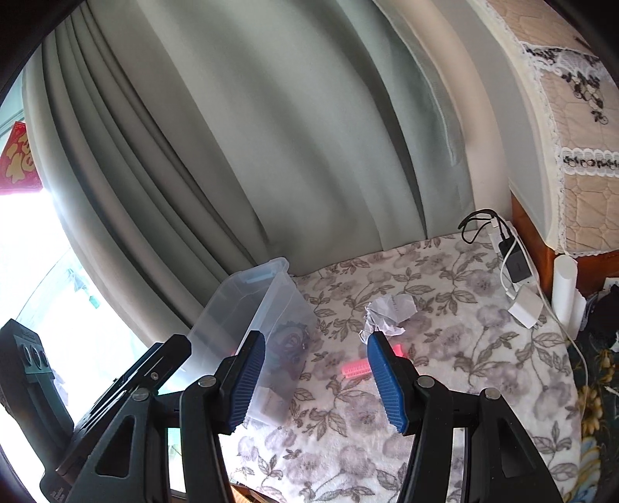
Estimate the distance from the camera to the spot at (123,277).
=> ~0.335 metres.
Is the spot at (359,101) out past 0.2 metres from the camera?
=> Yes.
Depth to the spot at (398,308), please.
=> ~0.348 metres.
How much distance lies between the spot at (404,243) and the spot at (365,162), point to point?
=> ~0.218 metres.
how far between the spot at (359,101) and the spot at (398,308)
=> ~0.342 metres.
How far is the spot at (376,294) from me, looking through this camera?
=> ~0.483 metres.
